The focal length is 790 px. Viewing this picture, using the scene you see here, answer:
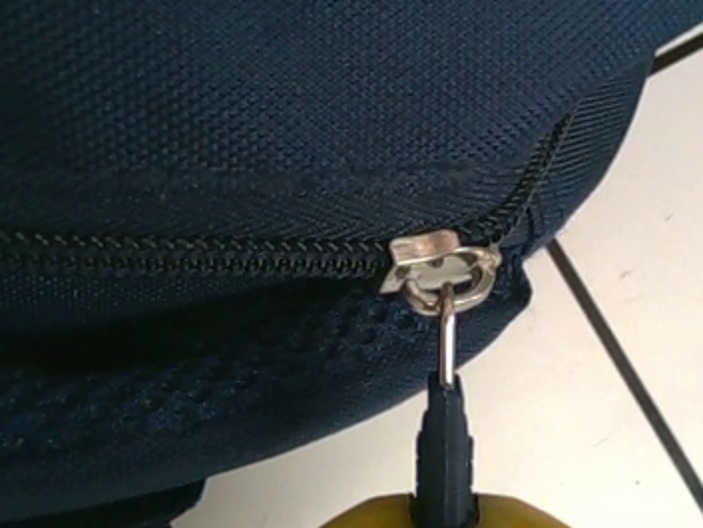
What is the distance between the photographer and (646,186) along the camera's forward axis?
188 millimetres

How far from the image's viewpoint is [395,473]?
0.15m

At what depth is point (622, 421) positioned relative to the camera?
170 millimetres

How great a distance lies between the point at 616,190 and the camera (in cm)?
18.5

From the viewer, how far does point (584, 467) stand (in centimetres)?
16.5

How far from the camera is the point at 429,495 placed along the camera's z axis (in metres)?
0.08

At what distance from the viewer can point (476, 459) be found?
0.16 metres

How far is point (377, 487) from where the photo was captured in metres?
0.15
